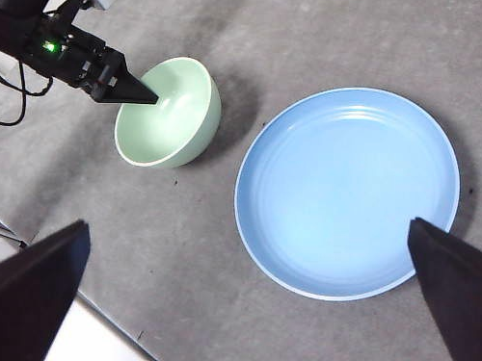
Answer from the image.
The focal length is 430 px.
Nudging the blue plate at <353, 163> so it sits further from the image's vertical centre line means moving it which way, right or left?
Right
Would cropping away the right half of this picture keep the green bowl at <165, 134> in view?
Yes
